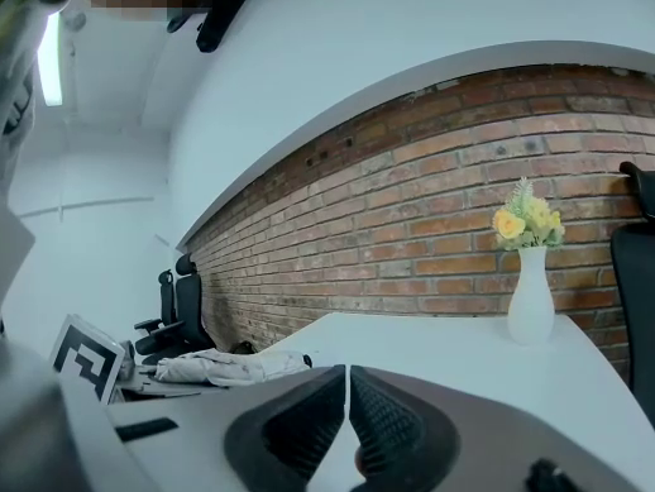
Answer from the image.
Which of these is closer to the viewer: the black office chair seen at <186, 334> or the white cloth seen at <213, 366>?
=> white cloth
